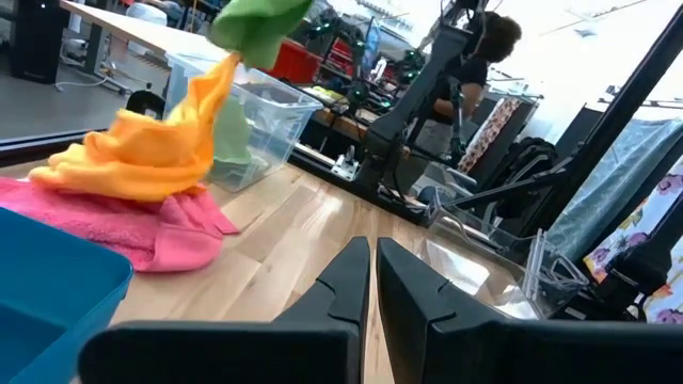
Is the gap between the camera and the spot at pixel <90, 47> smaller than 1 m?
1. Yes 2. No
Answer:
2.
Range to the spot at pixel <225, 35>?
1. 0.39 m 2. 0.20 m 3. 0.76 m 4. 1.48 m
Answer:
1.
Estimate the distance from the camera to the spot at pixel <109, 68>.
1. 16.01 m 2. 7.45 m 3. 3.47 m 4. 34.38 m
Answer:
3.
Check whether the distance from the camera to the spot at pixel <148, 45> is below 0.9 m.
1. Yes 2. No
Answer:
2.
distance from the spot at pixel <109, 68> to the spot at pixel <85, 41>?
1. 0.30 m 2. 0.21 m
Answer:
1.
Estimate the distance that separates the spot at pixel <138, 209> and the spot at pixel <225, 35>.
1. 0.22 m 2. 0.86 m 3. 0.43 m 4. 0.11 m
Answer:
1.
